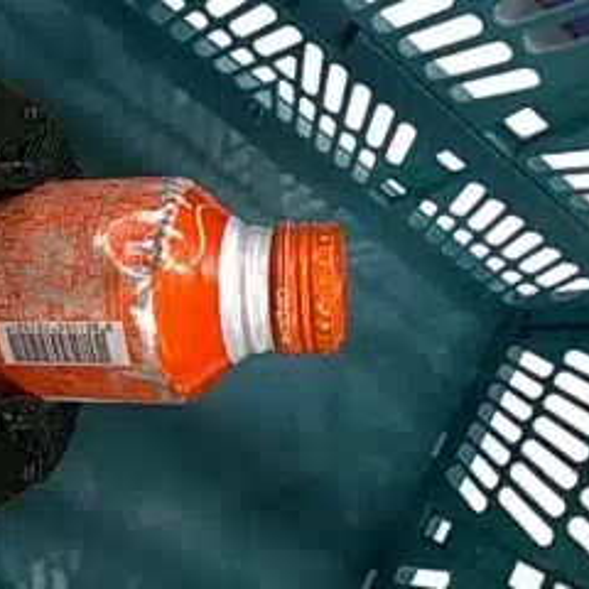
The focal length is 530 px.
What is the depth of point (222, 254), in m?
0.151
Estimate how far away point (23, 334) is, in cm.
14.5
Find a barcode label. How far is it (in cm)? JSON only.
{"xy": [38, 342], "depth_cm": 14.5}
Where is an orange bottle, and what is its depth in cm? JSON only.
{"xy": [87, 288], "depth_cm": 14.0}
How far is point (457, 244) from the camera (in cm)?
30.5
